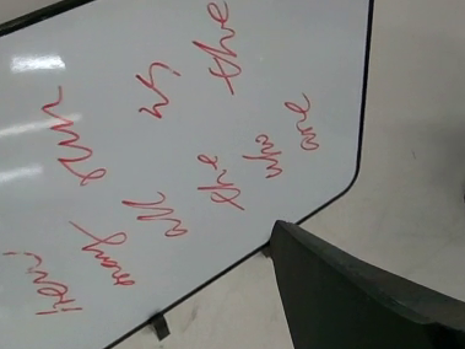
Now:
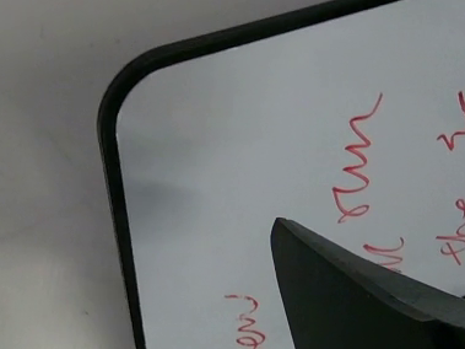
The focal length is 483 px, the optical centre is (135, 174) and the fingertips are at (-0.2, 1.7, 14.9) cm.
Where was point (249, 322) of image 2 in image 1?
[41, 274]
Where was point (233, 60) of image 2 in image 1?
out of view
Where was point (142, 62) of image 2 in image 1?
out of view
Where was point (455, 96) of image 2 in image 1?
[134, 78]
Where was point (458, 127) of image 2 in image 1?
[154, 100]
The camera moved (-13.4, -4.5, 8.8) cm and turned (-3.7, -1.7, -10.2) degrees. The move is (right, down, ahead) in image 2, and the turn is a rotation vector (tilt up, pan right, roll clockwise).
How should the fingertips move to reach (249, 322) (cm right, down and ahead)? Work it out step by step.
Match in image 1: (41, 274)
Lens distortion: small
Corrected for the turn = (41, 274) rotated by (3.7, 1.7, 10.2) degrees = (43, 225)
Disparity in x = 43 - 249 = -206 px
Pixels from centre = 43 - 135 = -92 px
Depth = (focal length * move right - pixels from centre * move ahead) / disparity = (483 * (-13.4) - (-92) * 8.8) / (-206) = (-6472.2 - (-809.6)) / (-206) = -5662.6 / (-206) = 27.5 cm
Right of the camera = (x - centre x) * depth / focal length = (249 - 135) * 27.5 / 483 = 6.5 cm
Down from the camera = (y - centre y) * depth / focal length = (322 - 174) * 27.5 / 483 = 8.4 cm
From the fingertips = (right, down, depth) - fingertips = (6.5, 8.4, 27.5) - (-0.2, 1.7, 14.9) = (6.7, 6.7, 12.6) cm
If I closed now, would that point be between the fingertips? no
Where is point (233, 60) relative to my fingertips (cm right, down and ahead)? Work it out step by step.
Match in image 1: out of view, so can't triangulate
Depth: about 16.8 cm
Right of the camera = (x - centre x) * depth / focal length = (233 - 135) * 16.8 / 483 = 3.4 cm
Down from the camera = (y - centre y) * depth / focal length = (60 - 174) * 16.8 / 483 = -4.0 cm
From the fingertips = (right, down, depth) - fingertips = (3.4, -4.0, 16.8) - (-0.2, 1.7, 14.9) = (3.6, -5.7, 1.9) cm
If I closed now, would that point be between the fingertips? no
